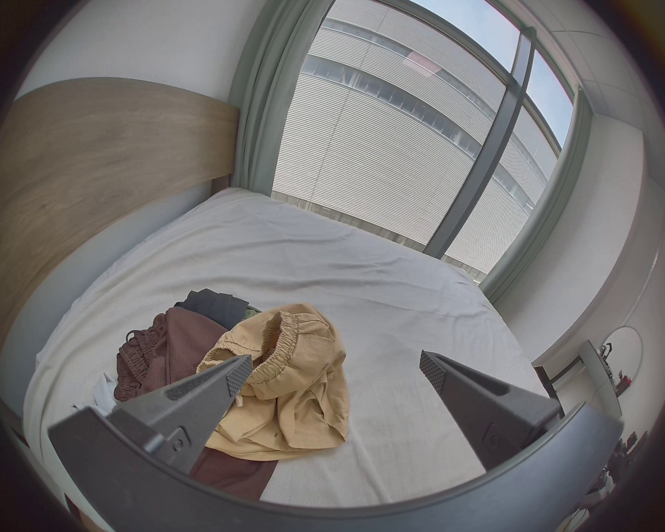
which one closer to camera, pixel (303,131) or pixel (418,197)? Pixel (303,131)
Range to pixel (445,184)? Approx. 1156 mm
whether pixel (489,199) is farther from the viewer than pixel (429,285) Yep
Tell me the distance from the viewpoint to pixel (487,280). Approx. 1412 mm
